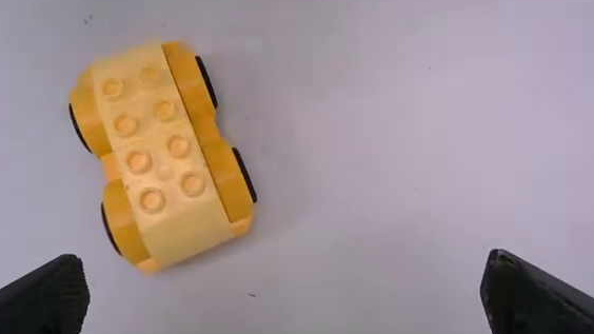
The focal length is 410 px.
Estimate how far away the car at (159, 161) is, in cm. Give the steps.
True span: about 8.8 cm
Endpoints: (116, 54), (198, 254)
Span in the image = sqrt((198 - 116)^2 + (254 - 54)^2) = 216 px
Depth = focal length * true span / span in the image = 410 * 8.8 / 216 = 16.7 cm
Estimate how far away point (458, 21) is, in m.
0.232
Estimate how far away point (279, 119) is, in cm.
20.8
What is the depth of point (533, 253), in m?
0.198
